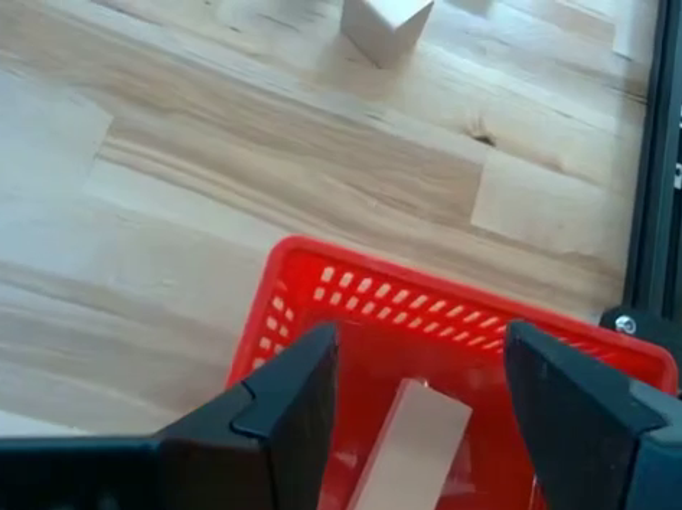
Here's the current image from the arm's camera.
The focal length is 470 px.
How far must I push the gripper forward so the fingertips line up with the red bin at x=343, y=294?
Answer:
7.0 cm ahead.
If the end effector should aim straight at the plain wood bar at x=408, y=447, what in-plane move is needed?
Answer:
Move 0.1 cm left and 7.6 cm down to align with the plain wood bar at x=408, y=447.
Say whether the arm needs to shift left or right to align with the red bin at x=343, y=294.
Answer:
Looks like left.
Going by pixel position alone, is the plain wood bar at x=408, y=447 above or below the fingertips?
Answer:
In the picture, the plain wood bar at x=408, y=447 is below the fingertips.
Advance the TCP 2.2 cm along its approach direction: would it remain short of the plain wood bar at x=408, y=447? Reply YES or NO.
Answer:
YES.
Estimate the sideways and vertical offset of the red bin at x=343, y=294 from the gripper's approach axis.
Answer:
In the gripper frame, pointing the fingers straight at the red bin at x=343, y=294 calls for a shift of 2.6 cm left and 2.1 cm down.
